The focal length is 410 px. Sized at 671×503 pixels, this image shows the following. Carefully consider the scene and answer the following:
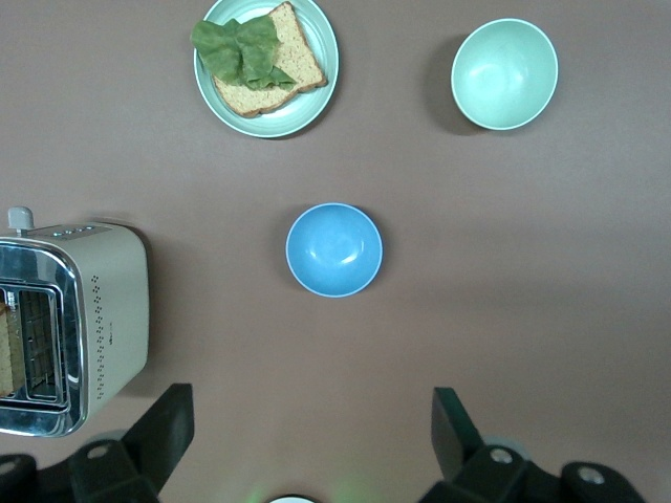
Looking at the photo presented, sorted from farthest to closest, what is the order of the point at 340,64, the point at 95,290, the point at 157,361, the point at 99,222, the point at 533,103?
the point at 157,361
the point at 99,222
the point at 340,64
the point at 533,103
the point at 95,290

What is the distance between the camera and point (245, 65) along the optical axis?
0.542m

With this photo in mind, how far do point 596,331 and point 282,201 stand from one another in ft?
1.730

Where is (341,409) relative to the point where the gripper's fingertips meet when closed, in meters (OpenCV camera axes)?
(0.014, 0.193, 0.511)

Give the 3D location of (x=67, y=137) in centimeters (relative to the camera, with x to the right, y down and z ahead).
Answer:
(-40.9, -17.8, 60.7)

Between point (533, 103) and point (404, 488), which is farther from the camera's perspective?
point (404, 488)

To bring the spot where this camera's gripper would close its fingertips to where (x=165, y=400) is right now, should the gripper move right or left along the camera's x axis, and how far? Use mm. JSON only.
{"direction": "left", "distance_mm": 47}

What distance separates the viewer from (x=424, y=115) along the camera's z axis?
1.908 ft

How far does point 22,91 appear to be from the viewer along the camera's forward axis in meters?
0.596

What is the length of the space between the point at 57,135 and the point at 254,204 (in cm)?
31.4

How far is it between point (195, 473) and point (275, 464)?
145 millimetres

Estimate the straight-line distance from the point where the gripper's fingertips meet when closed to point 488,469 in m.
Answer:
0.081

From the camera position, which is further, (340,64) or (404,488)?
(404,488)

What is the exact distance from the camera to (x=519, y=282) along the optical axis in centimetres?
62.1

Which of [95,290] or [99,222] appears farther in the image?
[99,222]

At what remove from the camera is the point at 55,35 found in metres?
0.579

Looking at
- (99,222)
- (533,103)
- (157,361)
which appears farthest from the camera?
(157,361)

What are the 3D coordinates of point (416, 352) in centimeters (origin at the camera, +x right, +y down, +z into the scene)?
(12.5, 15.5, 65.0)

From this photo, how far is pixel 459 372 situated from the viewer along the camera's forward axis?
2.143 feet

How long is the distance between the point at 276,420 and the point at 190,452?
0.168 metres

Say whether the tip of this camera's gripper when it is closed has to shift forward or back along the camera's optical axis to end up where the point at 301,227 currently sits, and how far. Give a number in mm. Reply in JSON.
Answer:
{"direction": "forward", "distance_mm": 425}

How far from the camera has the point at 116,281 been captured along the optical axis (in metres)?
0.541

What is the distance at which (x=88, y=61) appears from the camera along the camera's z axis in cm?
58.4

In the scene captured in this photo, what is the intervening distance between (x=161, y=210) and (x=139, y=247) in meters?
0.066

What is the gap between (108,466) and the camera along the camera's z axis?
9.9 centimetres

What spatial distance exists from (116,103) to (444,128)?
481 millimetres

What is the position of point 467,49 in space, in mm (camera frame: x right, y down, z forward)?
(168, -270, 528)
